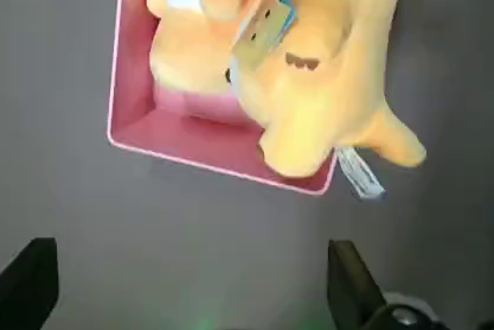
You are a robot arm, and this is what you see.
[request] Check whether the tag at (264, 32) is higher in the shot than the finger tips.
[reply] Yes.
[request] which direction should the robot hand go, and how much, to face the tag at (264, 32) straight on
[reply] Jog 36 millimeters right and 74 millimeters up.
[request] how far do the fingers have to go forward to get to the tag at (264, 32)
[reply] 173 millimeters forward.
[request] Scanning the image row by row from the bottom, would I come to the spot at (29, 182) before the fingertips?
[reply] No.
